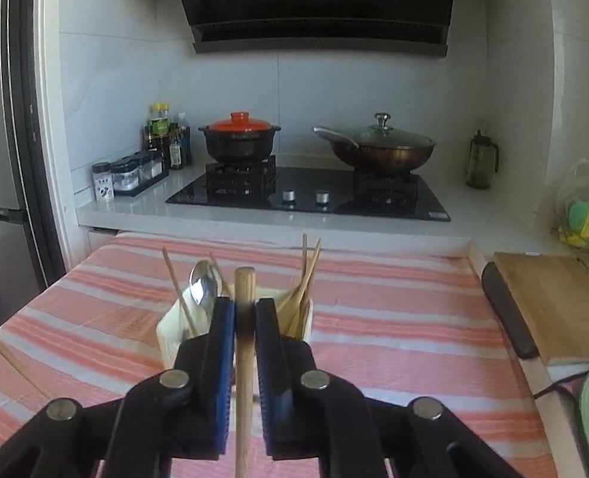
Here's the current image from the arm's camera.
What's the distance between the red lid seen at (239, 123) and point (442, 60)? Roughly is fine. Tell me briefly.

Best guess: 769 mm.

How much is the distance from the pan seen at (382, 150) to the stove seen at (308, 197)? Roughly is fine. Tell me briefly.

Estimated: 245 mm.

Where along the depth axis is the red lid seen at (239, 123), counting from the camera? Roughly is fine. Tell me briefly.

1024 mm, roughly.

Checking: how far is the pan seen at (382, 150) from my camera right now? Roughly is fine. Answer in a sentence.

That's 901 mm.

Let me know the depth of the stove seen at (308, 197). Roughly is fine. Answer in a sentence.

The depth is 1009 mm.

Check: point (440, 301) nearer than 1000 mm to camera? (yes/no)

Yes.

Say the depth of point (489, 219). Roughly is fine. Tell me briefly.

887 mm or so.

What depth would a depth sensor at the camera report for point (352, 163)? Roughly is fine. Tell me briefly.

988 mm, roughly.

